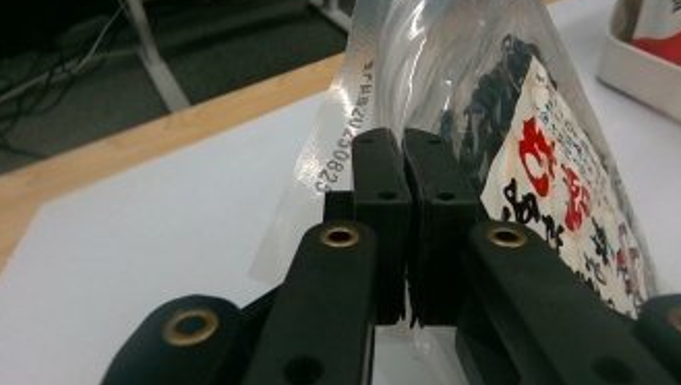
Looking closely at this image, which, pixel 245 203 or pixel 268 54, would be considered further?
pixel 268 54

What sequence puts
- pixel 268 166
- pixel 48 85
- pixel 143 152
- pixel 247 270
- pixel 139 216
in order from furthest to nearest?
pixel 48 85 > pixel 143 152 > pixel 268 166 > pixel 139 216 > pixel 247 270

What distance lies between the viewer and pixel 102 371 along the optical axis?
25.6 centimetres

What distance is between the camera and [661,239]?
12.13 inches

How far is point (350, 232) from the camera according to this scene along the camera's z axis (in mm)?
77

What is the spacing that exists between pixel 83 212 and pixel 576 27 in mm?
551

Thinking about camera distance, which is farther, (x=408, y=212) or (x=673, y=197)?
(x=673, y=197)

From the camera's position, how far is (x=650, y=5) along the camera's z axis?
36.4 centimetres

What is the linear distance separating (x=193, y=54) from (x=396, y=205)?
6.015ft

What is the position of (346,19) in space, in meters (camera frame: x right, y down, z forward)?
(0.028, -0.713, 1.846)

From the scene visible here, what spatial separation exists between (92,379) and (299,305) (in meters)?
0.247

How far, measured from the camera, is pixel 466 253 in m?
0.077

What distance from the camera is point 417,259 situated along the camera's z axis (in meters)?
0.087

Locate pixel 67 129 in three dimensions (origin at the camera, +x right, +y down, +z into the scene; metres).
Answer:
(-0.858, -0.199, 1.457)

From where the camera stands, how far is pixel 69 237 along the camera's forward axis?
32.2cm

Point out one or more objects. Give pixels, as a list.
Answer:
- bag (506, 116)

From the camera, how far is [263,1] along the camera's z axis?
204.9 centimetres

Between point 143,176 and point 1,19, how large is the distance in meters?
1.789
